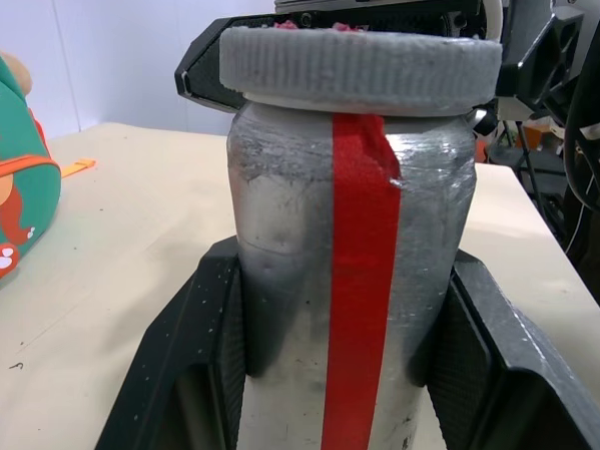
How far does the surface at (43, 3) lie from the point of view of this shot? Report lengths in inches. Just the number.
24.5
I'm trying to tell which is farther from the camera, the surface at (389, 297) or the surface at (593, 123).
surface at (593, 123)
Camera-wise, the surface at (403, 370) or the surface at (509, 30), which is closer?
surface at (403, 370)
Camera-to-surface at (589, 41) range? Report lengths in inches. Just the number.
7.3
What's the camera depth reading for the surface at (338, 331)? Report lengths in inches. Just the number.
2.6
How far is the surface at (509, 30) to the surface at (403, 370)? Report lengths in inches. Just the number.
3.9
